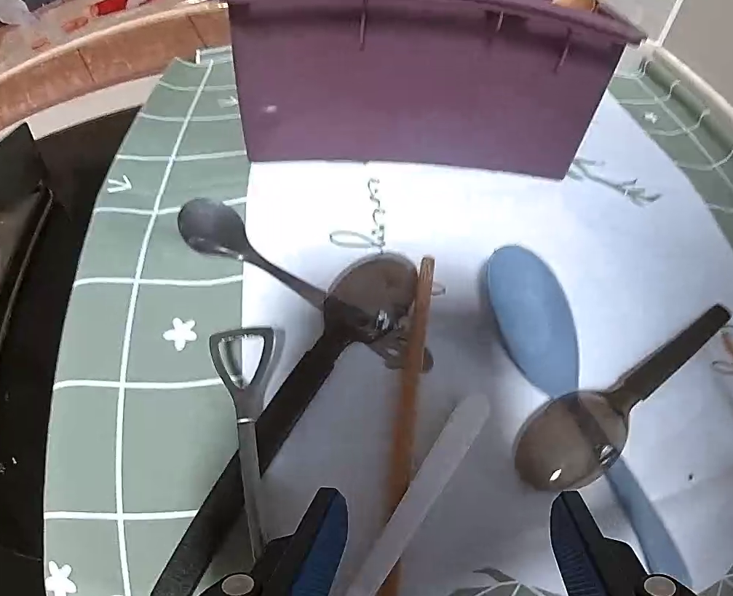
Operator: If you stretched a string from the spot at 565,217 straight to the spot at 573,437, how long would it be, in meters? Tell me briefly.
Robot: Measured in 3D, the distance from the spot at 565,217 to the spot at 573,437 is 0.127 m.
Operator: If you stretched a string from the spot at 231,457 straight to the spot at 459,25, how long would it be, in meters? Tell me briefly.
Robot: Measured in 3D, the distance from the spot at 231,457 to the spot at 459,25 is 0.196 m.
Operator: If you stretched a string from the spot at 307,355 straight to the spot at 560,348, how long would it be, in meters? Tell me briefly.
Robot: Measured in 3D, the distance from the spot at 307,355 to the spot at 560,348 is 0.097 m.
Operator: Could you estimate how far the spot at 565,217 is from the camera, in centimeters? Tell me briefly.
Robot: The camera is separated from the spot at 565,217 by 22.2 cm.
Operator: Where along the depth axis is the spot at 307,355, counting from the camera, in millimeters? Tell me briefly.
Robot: Seen from the camera, the spot at 307,355 lies at a depth of 165 mm.
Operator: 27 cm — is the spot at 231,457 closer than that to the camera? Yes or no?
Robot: yes
